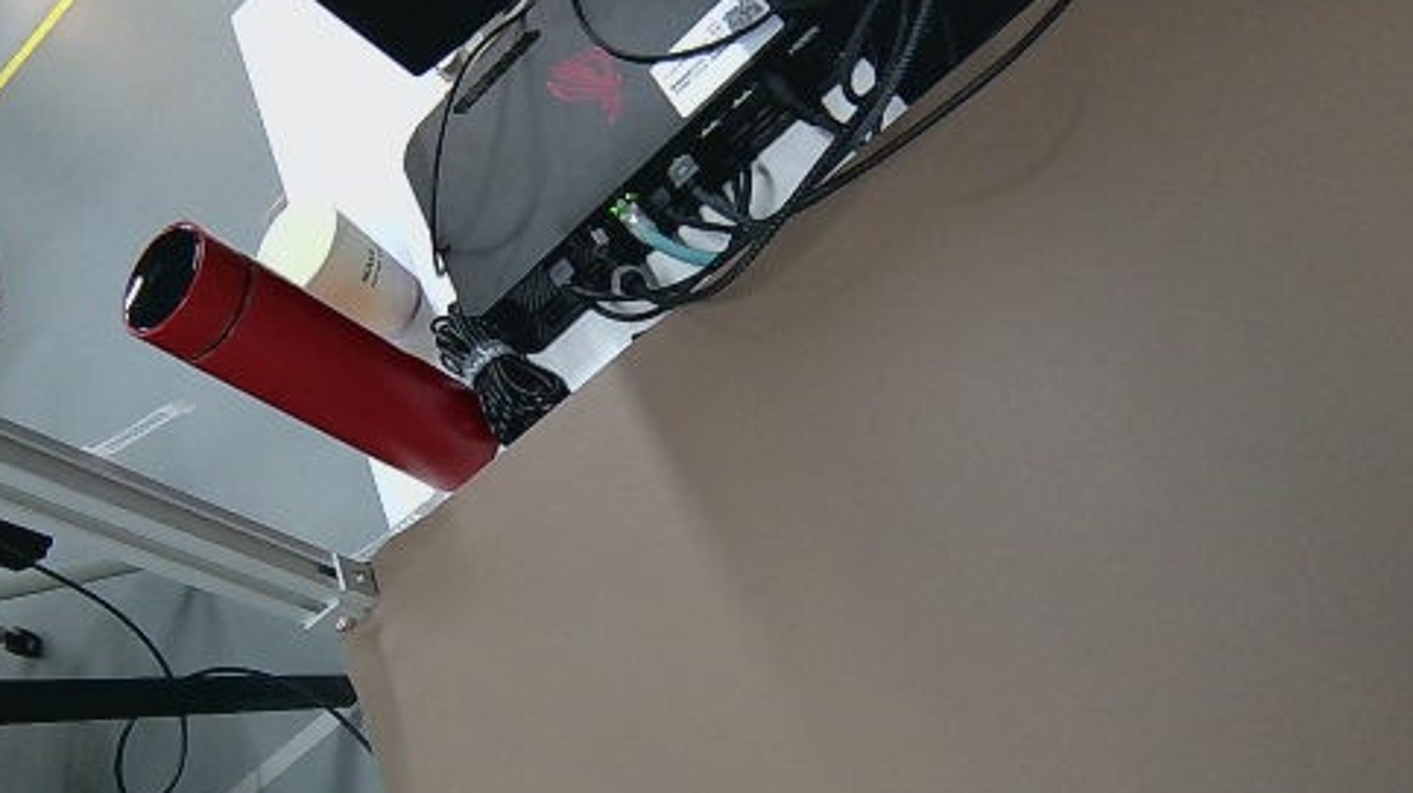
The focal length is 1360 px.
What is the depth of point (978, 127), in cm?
59.5
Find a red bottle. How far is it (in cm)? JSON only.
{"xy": [299, 343], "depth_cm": 70.9}
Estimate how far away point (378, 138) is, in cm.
98.0
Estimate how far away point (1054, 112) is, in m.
0.575
